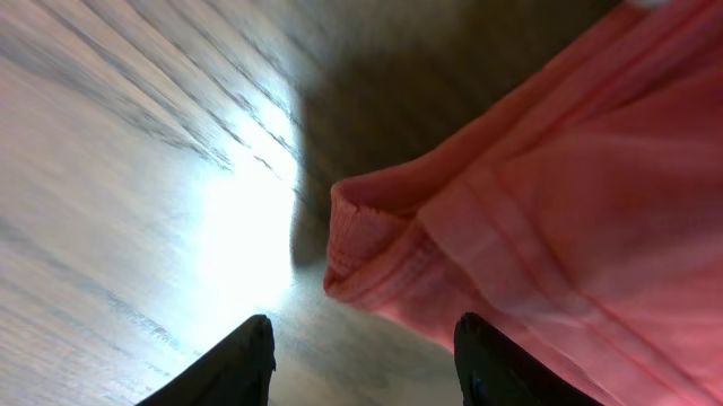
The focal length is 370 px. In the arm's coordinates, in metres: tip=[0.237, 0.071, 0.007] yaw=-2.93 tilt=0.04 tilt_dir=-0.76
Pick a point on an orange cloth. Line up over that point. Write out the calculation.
Orange cloth: at (543, 227)
Going straight down, the gripper lands at: (361, 318)
Error right in the picture ~ 0.041 m
Error up in the picture ~ 0.032 m
Picture right, in the arm's axes = (cos(yaw), sin(yaw)) = (cos(-2.93), sin(-2.93)) = (-0.978, -0.210)
Picture up, in the arm's axes = (-sin(yaw), cos(yaw)) = (0.210, -0.978)
Move = error right * picture right + error up * picture up = 0.041 * (-0.978, -0.210) + 0.032 * (0.210, -0.978) = (-0.033, -0.040) m
Goal = tip + move = (0.237, 0.071) + (-0.033, -0.040) = (0.204, 0.031) m
Distance to move = sqrt((-0.033)**2 + (-0.040)**2) = 0.052 m
Lined up before moving (within 0.02 m)? 0.052 >= 0.02, so no
